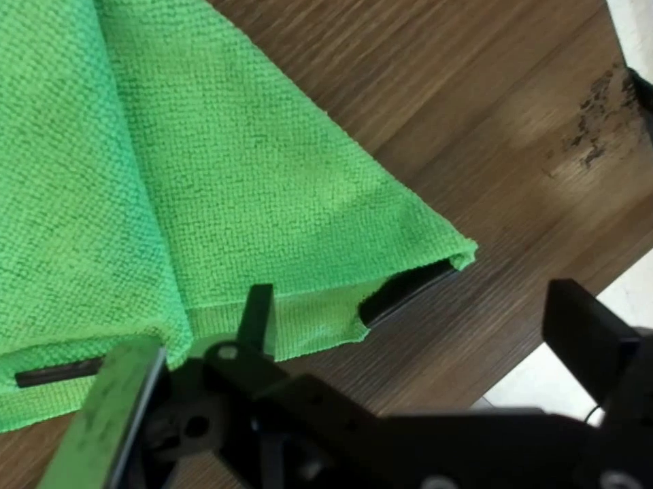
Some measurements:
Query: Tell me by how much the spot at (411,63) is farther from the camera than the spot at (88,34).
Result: roughly 5.7 cm
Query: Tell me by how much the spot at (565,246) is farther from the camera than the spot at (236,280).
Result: roughly 6.8 cm
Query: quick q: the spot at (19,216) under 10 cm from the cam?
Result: no
